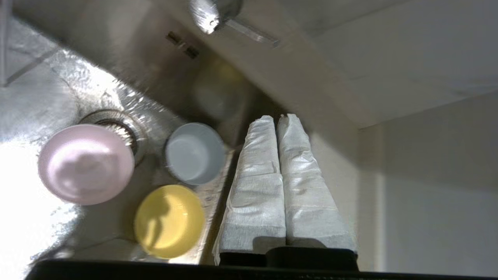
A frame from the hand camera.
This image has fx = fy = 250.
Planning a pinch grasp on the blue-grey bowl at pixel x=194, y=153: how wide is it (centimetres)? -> 12.6cm.
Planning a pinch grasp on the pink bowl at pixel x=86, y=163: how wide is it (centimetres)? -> 13.1cm.
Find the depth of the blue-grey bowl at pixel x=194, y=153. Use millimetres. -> 540mm.
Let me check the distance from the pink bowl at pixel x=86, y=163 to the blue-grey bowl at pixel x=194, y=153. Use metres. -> 0.199m.
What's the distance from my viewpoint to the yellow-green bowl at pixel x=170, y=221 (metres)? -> 0.467m.
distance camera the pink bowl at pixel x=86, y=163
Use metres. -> 0.408m.
